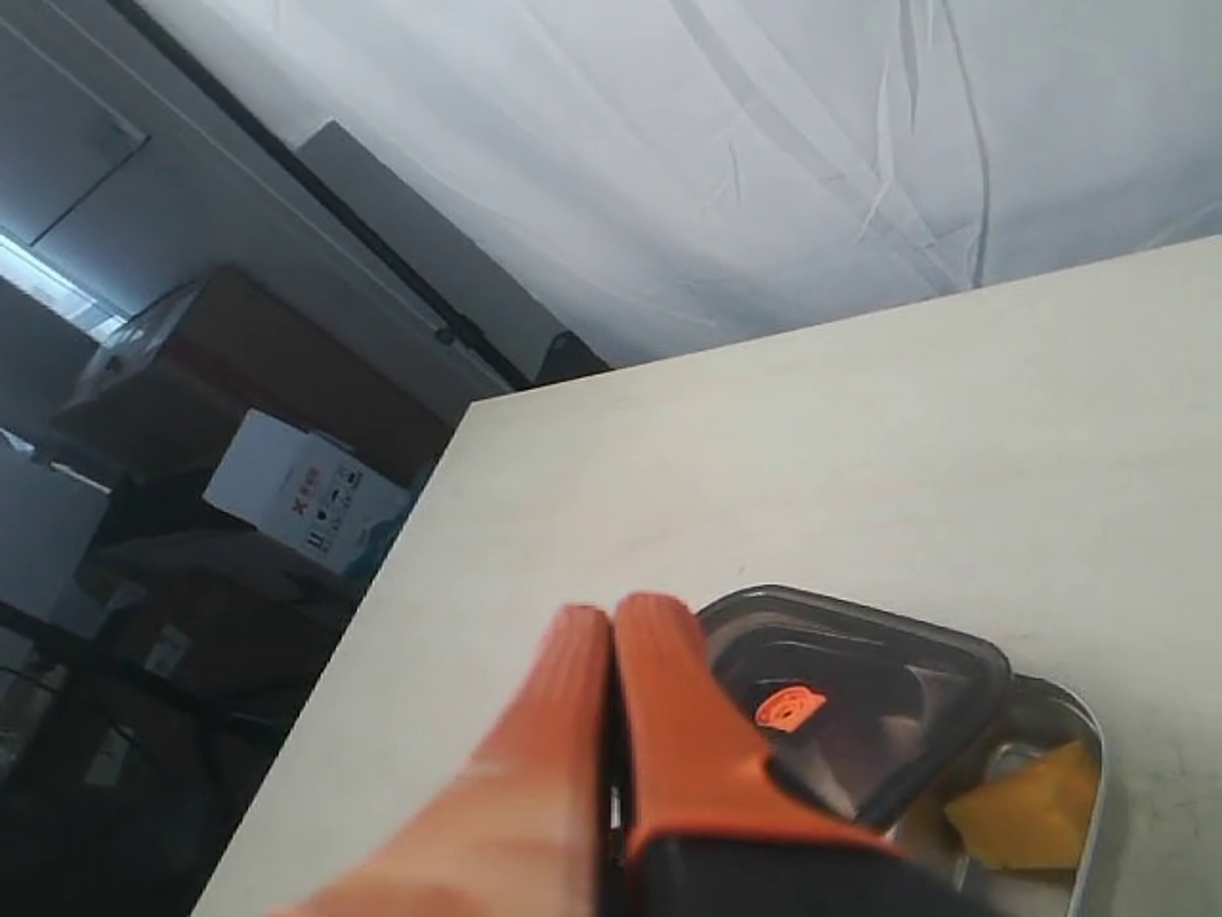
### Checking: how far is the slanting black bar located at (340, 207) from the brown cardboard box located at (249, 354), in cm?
93.9 cm

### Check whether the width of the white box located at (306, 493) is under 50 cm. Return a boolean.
true

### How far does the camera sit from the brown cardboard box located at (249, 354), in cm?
187.9 cm

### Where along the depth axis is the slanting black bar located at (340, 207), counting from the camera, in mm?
1045 mm

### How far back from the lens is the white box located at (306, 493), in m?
1.710 m

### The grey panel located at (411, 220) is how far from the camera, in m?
1.054 m

